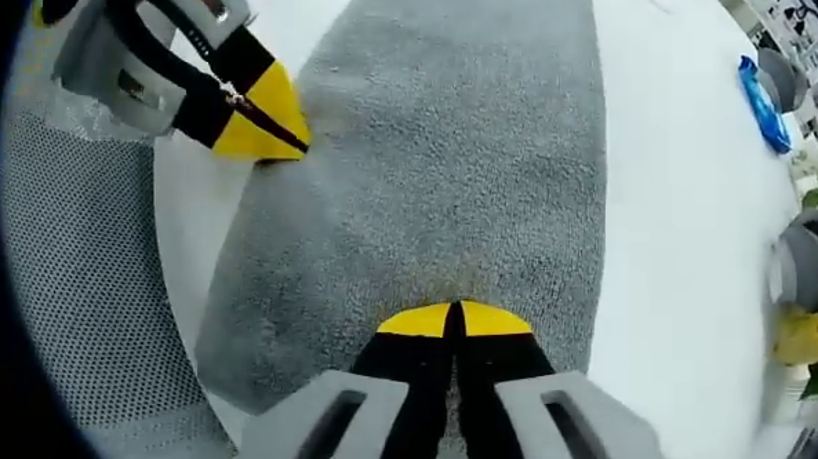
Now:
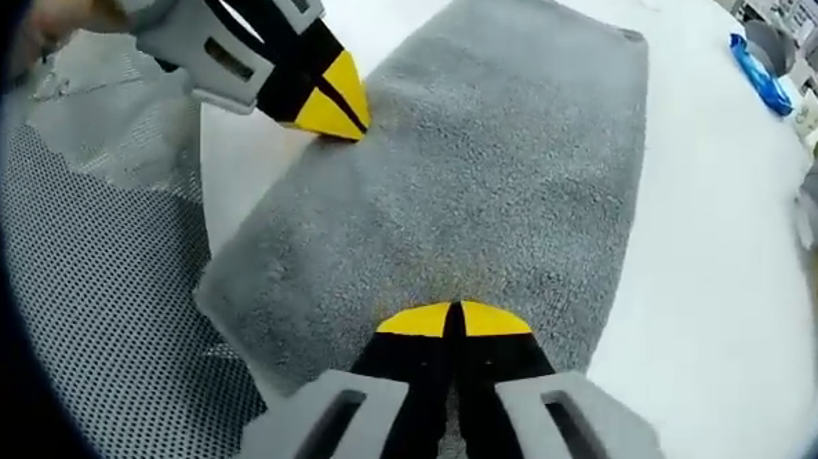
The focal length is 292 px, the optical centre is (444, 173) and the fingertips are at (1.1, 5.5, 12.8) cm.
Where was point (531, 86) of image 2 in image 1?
[478, 56]
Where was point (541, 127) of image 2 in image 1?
[498, 101]
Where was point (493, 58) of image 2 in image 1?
[432, 30]
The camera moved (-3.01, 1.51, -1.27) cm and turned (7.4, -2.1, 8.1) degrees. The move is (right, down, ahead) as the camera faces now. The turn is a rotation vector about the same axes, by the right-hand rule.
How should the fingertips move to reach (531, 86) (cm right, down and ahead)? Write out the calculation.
In image 1: (478, 56)
Lens distortion: too large to triangulate
Depth by eye ≈ 18.3 cm
Right of the camera ≈ 5.8 cm
Down from the camera ≈ -5.8 cm
From the fingertips = (right, down, depth) − fingertips = (5.8, -5.8, 18.3) − (1.1, 5.5, 12.8) = (4.7, -11.3, 5.5) cm
Would closing now pinch that exact spot? no
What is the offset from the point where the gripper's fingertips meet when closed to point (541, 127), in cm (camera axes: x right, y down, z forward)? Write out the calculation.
In image 1: (498, 101)
Lens distortion: too large to triangulate
Depth by eye ≈ 16.7 cm
Right of the camera ≈ 5.8 cm
Down from the camera ≈ -2.8 cm
From the fingertips = (right, down, depth) − fingertips = (5.8, -2.8, 16.7) − (1.1, 5.5, 12.8) = (4.7, -8.3, 3.9) cm
Would closing now pinch that exact spot? no
